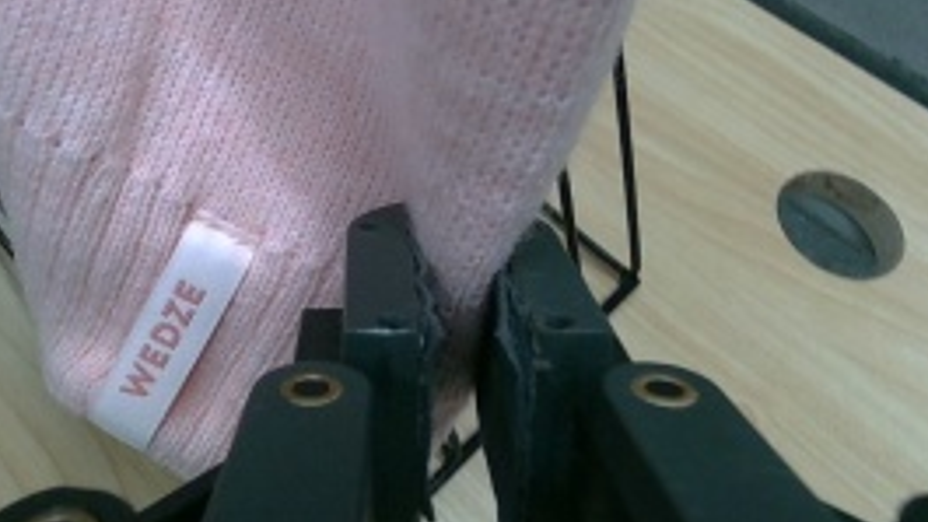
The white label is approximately 13 mm in width.
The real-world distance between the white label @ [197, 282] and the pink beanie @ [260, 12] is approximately 48 mm.
